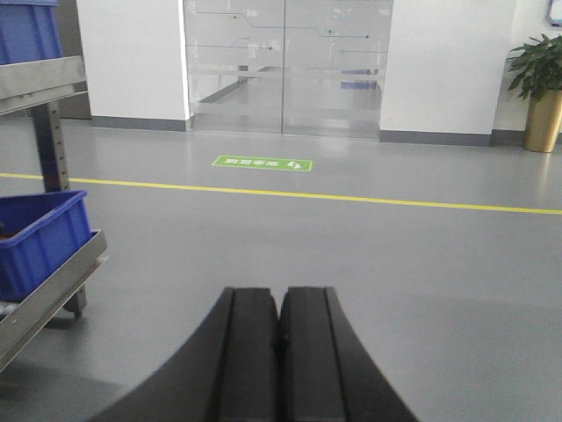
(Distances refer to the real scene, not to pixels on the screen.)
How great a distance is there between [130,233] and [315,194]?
1.120m

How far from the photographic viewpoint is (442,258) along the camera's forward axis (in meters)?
1.976

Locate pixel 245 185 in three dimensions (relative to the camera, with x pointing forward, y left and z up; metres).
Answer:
(2.827, 0.167, 0.046)

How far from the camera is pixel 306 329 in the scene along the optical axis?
10.6 cm

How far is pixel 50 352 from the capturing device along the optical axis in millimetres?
1398

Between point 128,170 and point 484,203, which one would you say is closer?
point 484,203

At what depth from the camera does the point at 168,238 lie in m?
2.128

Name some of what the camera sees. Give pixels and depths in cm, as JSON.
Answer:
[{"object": "blue plastic bin", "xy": [39, 242], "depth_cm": 114.9}]

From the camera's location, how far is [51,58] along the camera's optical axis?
3.917 ft

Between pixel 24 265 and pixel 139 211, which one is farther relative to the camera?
pixel 139 211

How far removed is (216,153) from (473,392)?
261.8cm

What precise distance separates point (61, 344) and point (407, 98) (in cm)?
328.6

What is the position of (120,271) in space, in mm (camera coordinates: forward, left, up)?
(1843, 633, -333)

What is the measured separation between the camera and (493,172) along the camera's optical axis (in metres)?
3.135

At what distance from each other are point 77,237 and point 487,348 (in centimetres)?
134.7

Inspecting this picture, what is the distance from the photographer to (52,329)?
150.0cm

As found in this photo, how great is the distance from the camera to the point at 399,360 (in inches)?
54.34

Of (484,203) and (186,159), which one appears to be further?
(186,159)
